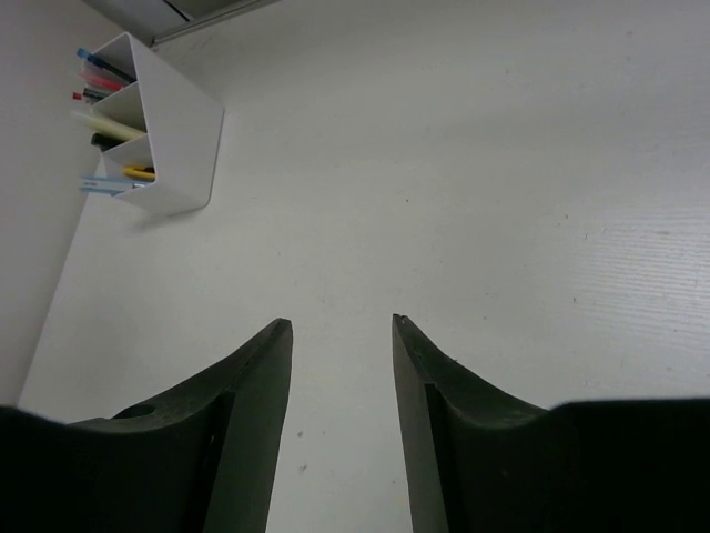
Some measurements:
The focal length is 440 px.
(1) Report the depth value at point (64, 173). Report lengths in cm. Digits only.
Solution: 69.3
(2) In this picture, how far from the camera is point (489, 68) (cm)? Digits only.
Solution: 36.7
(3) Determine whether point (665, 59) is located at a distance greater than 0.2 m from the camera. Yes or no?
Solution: yes
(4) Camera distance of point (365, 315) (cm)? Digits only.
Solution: 36.8
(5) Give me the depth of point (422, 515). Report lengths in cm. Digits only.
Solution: 8.7
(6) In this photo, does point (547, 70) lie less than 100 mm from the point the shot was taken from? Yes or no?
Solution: no
